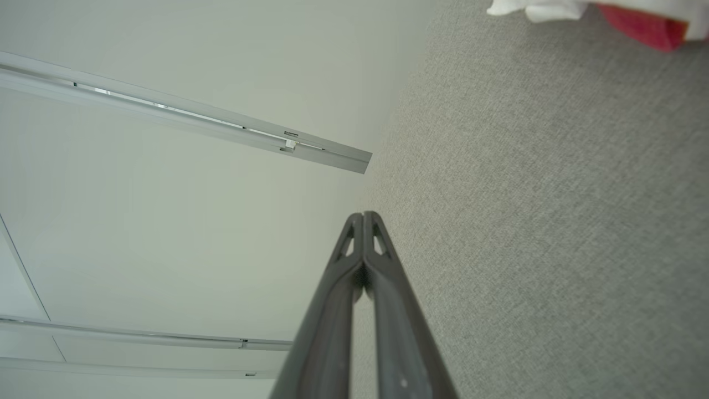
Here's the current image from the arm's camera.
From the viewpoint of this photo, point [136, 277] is 913 mm away.
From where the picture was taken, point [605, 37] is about 128 mm away.
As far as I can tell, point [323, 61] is 621 mm from the camera.
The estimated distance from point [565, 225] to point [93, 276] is 1246 mm.
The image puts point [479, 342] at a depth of 163 mm.
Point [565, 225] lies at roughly 131 mm from the camera.
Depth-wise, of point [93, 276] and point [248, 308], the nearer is point [93, 276].
